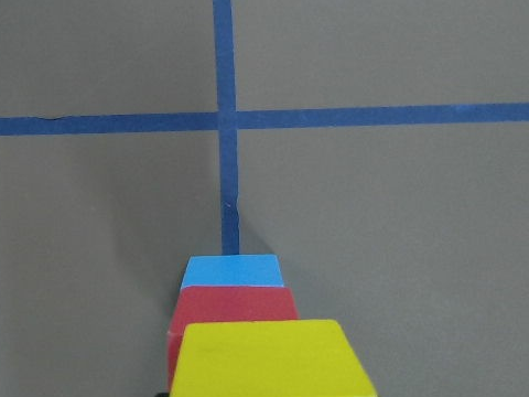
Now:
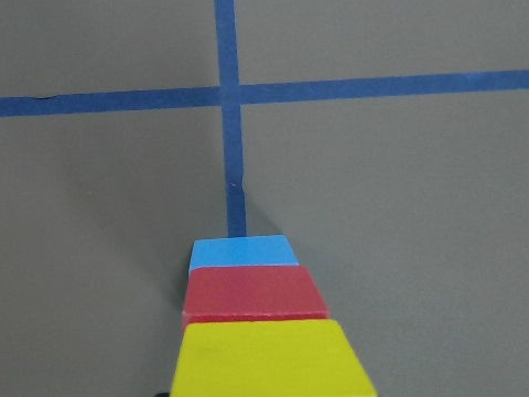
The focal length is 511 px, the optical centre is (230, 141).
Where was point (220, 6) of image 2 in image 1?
[220, 36]
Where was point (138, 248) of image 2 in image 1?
[137, 262]
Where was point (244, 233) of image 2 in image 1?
[237, 251]
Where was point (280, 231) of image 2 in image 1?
[272, 250]
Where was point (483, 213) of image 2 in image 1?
[468, 239]
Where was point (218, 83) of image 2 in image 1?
[216, 109]
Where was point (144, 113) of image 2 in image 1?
[146, 135]
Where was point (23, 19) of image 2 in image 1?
[35, 44]
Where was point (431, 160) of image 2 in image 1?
[418, 187]
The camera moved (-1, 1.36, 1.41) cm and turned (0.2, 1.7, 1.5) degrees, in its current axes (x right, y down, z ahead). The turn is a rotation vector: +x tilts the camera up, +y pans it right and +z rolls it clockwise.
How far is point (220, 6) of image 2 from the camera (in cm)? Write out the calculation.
In image 1: (220, 36)
Lens distortion: small
Without the rotation = (220, 36) rotated by (-0.2, -1.7, -1.5) degrees = (202, 38)
Parallax in y = 38 - 6 = 32 px
Pixels from centre = 38 - 141 = -103 px
Depth = (focal length * move down - pixels from centre * move ahead) / parallax = (511 * 1.36 - (-103) * 1.41) / 32 = (694.96 - (-145.23)) / 32 = 840.19 / 32 = 26.3 cm
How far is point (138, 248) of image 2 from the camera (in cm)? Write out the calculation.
In image 1: (137, 262)
Lens distortion: small
Without the rotation = (137, 262) rotated by (-0.2, -1.7, -1.5) degrees = (124, 267)
Parallax in y = 267 - 248 = 19 px
Pixels from centre = 267 - 141 = 126 px
Depth = (focal length * move down - pixels from centre * move ahead) / parallax = (511 * 1.36 - 126 * 1.41) / 19 = (694.96 - 177.66) / 19 = 517.3 / 19 = 27.2 cm
